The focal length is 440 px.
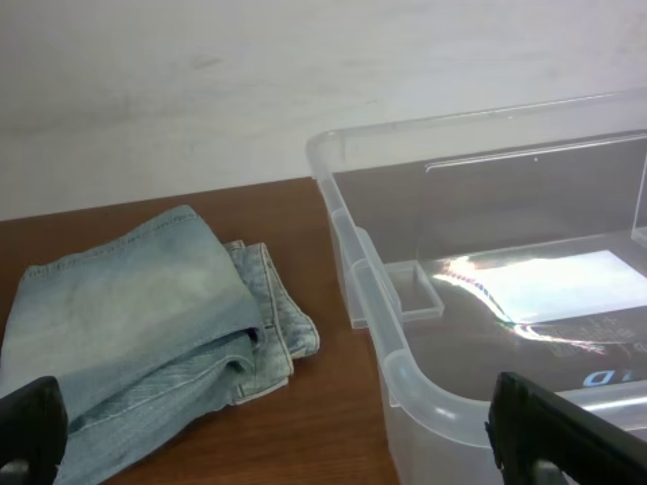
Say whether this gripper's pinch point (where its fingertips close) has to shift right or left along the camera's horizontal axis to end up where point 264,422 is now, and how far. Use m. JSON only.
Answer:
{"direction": "left", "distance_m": 0.028}

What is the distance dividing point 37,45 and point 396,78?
448mm

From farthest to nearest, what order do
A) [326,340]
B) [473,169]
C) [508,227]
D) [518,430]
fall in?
[508,227], [473,169], [326,340], [518,430]

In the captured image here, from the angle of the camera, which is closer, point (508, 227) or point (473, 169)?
point (473, 169)

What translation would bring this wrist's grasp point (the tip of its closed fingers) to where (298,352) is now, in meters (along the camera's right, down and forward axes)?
(-0.008, 0.044, 0.216)

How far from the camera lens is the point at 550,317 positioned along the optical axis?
34.9 centimetres

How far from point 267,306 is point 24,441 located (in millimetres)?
270

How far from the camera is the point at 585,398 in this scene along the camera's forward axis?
136 mm

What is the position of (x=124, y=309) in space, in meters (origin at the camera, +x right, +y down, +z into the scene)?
(-0.165, 0.055, 0.347)

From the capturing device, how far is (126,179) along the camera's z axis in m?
0.59

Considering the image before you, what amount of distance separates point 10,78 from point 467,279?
572 millimetres

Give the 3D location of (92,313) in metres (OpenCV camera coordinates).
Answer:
(-0.193, 0.059, 0.348)

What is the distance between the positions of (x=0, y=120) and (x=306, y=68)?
40.0 centimetres

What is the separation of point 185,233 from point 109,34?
0.29 meters

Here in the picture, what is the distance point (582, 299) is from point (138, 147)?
1.729 feet

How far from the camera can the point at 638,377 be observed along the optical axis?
0.30 m

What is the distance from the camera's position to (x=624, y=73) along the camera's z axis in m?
0.63

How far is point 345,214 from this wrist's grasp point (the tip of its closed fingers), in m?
0.15

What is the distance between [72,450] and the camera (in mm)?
231

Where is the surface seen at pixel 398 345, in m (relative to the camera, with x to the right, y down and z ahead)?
(0.026, 0.036, 0.158)

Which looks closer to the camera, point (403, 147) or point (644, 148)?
point (403, 147)

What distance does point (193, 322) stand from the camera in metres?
0.31

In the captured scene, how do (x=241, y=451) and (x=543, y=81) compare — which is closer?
(x=241, y=451)

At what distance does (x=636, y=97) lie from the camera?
37.4 centimetres

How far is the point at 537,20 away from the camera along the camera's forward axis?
57.5 cm

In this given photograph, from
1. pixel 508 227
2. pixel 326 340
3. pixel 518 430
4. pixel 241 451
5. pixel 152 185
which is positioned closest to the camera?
pixel 518 430

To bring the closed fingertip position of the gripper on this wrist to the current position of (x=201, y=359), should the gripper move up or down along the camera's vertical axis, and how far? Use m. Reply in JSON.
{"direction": "down", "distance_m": 0.036}
